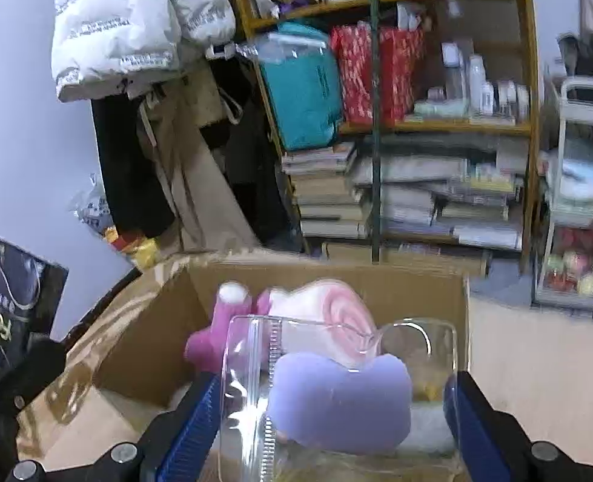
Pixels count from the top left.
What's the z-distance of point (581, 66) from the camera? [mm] 481 mm
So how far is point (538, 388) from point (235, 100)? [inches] 42.0 in
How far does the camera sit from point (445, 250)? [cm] 100.2 cm
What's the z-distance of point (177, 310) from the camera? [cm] 32.1 cm
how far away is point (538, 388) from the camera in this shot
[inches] 9.8 in
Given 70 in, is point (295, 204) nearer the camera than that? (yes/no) Yes
